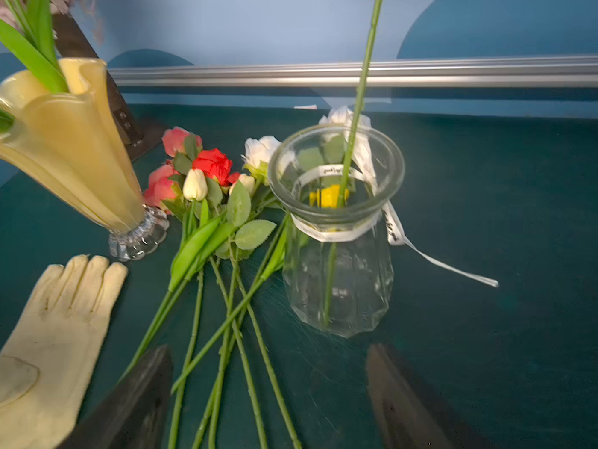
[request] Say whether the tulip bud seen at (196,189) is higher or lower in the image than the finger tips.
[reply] Higher.
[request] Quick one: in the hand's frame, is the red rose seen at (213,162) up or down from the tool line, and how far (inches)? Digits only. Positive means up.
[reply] -2.4
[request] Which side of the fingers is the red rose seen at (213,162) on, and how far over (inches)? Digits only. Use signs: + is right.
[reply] -3.2
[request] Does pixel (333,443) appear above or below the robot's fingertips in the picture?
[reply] Below.
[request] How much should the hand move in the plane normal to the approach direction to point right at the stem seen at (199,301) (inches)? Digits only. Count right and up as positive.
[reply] (-3.2, -6.8)
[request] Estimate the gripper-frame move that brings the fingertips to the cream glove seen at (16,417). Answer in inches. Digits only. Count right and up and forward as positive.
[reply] (-10.3, -9.3, 4.5)
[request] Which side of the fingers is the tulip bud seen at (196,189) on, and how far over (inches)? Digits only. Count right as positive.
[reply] -3.9
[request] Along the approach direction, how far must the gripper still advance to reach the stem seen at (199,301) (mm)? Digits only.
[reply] 209
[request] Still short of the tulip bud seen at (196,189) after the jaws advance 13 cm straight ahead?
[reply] Yes.
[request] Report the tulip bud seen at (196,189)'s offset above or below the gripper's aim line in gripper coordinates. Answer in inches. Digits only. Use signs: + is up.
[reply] -3.1
